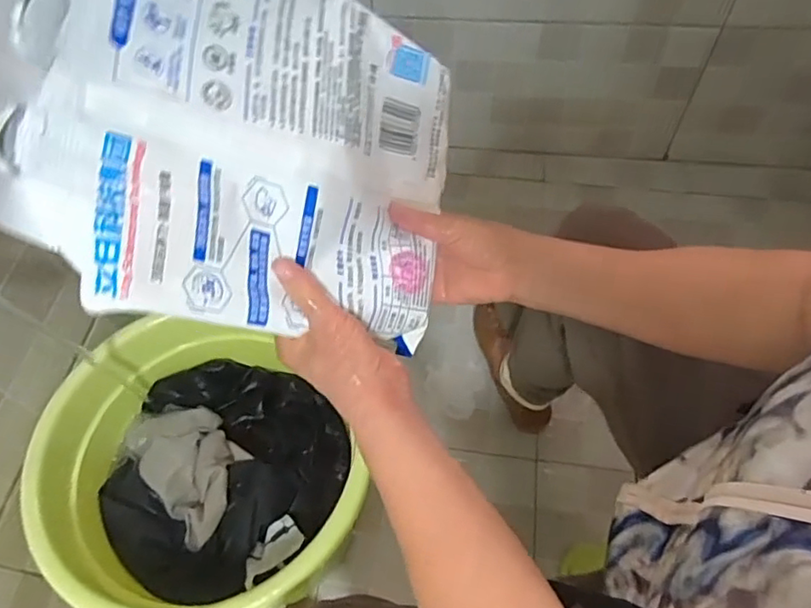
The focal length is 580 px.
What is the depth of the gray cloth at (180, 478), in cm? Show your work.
Endpoints: (138, 417), (217, 528)
True span: about 16.5 cm
Apparent span = sqrt((217 - 138)^2 + (528 - 417)^2) = 136 px
Depth = focal length * true span / apparent span = 580 * 16.5 / 136 = 70.4 cm
